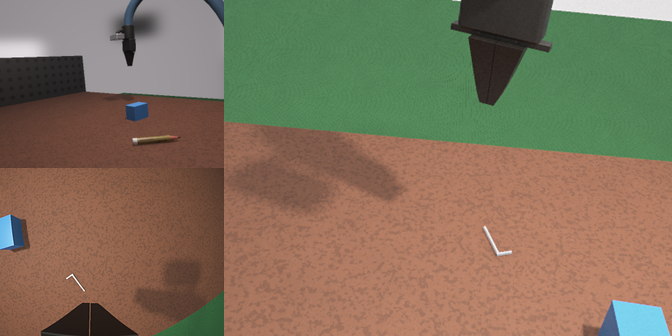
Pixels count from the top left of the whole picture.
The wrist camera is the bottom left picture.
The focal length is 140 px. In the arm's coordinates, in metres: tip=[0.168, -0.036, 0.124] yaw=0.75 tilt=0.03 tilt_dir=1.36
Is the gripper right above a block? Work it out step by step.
Block: at (9, 233)
Spot straight below the gripper: (88, 275)
Gap right in the picture ≈ -0.173 m
Gap up in the picture ≈ 0.087 m
Picture right, in the arm's axes = (cos(yaw), sin(yaw)) = (cos(0.75), sin(0.75)) = (0.732, 0.682)
Picture up, in the arm's axes = (-sin(yaw), cos(yaw)) = (-0.682, 0.732)
Move = gap right · picture right + gap up · picture up = -0.173 · (0.732, 0.682) + 0.087 · (-0.682, 0.732) = (-0.186, -0.054) m
Goal = tip + move = (0.168, -0.036) + (-0.186, -0.054) = (-0.018, -0.090) m
Distance to move = √((-0.186)² + (-0.054)²) = 0.194 m
Lined up (within 0.02 m)? 0.194 ≥ 0.02, so no
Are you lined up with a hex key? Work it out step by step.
Hex key: at (76, 280)
Spot straight below the gripper: (88, 275)
Gap right in the picture ≈ -0.028 m
Gap up in the picture ≈ -0.012 m
Picture right, in the arm's axes = (cos(yaw), sin(yaw)) = (cos(0.75), sin(0.75)) = (0.732, 0.682)
Picture up, in the arm's axes = (-sin(yaw), cos(yaw)) = (-0.682, 0.732)
Move = gap right · picture right + gap up · picture up = -0.028 · (0.732, 0.682) + (-0.012) · (-0.682, 0.732) = (-0.012, -0.028) m
Goal = tip + move = (0.168, -0.036) + (-0.012, -0.028) = (0.156, -0.064) m
Distance to move = √((-0.012)² + (-0.028)²) = 0.030 m
Lined up (within 0.02 m)? 0.030 ≥ 0.02, so no
